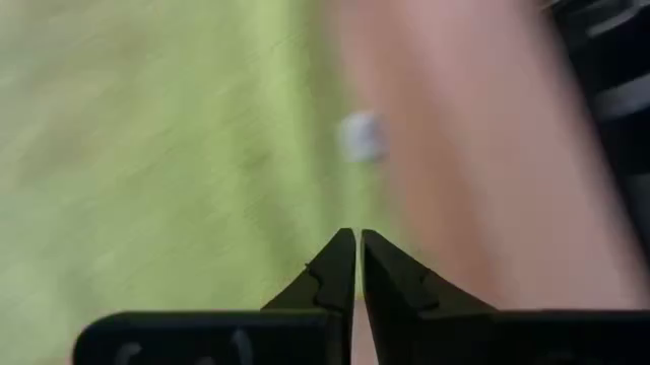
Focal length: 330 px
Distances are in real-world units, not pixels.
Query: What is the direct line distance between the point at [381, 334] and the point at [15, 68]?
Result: roughly 18.3 cm
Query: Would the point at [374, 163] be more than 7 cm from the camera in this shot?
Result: Yes
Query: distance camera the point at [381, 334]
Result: 8.0 cm or so.
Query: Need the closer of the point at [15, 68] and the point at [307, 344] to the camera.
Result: Closer: the point at [307, 344]
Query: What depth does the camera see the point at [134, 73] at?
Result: Its depth is about 14.4 cm.
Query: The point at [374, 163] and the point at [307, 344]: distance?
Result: Approximately 11.6 cm.
